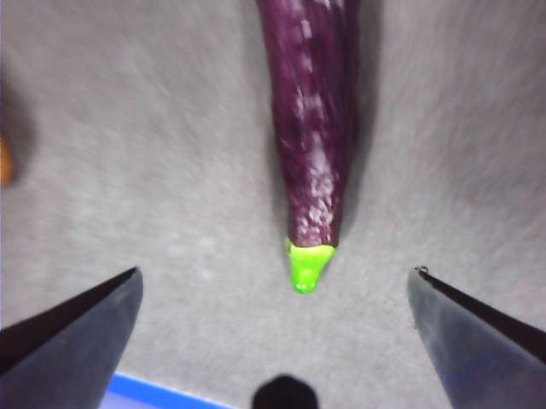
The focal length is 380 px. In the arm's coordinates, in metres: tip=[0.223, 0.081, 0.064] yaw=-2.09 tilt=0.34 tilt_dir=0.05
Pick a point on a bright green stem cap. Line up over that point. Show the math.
Bright green stem cap: pixel (308, 260)
Where the gripper would land: (293, 256)
Gap right in the picture: about 0.007 m
Gap up in the picture: about -0.002 m
Picture right, in the arm's axes = (cos(yaw), sin(yaw)) = (cos(-2.09), sin(-2.09)) = (-0.496, -0.868)
Picture up, in the arm's axes = (-sin(yaw), cos(yaw)) = (0.868, -0.496)
Move = gap right * picture right + gap up * picture up = 0.007 * (-0.496, -0.868) + (-0.002) * (0.868, -0.496) = (-0.005, -0.005) m
Goal = tip + move = (0.223, 0.081) + (-0.005, -0.005) = (0.218, 0.076) m
Length of the move = sqrt((-0.005)^2 + (-0.005)^2) = 0.007 m
Lined up before moving (within 0.02 m)? 0.007 < 0.02, so yes
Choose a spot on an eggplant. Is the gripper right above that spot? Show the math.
Eggplant: pixel (310, 34)
Where the gripper would land: (293, 256)
Gap right in the picture: about 0.008 m
Gap up in the picture: about 0.087 m
Picture right, in the arm's axes = (cos(yaw), sin(yaw)) = (cos(-2.09), sin(-2.09)) = (-0.496, -0.868)
Picture up, in the arm's axes = (-sin(yaw), cos(yaw)) = (0.868, -0.496)
Move = gap right * picture right + gap up * picture up = 0.008 * (-0.496, -0.868) + 0.087 * (0.868, -0.496) = (0.072, -0.050) m
Goal = tip + move = (0.223, 0.081) + (0.072, -0.050) = (0.295, 0.031) m
Length of the move = sqrt(0.072^2 + (-0.050)^2) = 0.088 m
Lined up (within 0.02 m)? 0.088 >= 0.02, so no
